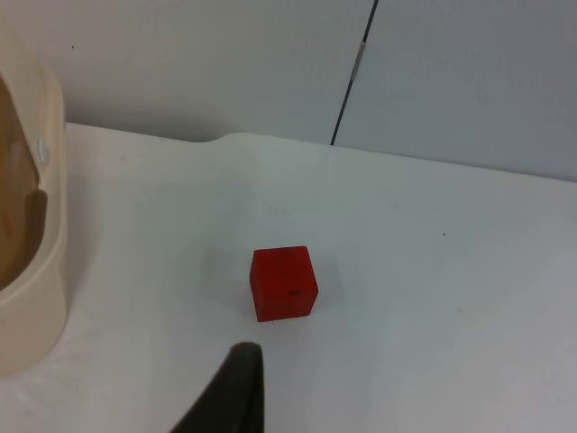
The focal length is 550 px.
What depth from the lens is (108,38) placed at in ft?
1.809

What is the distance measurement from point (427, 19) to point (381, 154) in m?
0.188

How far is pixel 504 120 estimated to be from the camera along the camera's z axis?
2.012 ft

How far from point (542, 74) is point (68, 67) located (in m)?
0.487

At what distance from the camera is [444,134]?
63.7 centimetres

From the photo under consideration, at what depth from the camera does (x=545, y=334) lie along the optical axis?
54.7 centimetres

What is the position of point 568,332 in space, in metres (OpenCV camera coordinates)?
(0.279, 0.100, 0.552)

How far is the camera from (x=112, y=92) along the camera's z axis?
1.999 ft

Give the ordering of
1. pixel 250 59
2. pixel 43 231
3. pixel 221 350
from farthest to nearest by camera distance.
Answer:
pixel 250 59 → pixel 221 350 → pixel 43 231

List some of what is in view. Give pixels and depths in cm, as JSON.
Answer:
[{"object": "red block", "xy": [284, 284], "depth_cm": 47.6}, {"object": "box", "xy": [32, 271], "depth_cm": 35.3}, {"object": "grey partition wall", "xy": [271, 63], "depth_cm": 56.6}]

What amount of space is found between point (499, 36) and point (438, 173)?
182mm

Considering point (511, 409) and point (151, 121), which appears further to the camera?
point (151, 121)

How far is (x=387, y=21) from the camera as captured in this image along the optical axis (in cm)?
51.6

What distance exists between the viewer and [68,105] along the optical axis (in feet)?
2.067

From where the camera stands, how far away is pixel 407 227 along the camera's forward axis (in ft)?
1.981

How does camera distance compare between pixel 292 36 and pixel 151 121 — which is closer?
pixel 292 36

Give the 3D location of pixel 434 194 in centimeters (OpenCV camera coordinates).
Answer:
(17.1, -4.4, 64.1)

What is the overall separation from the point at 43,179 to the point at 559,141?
21.46 inches
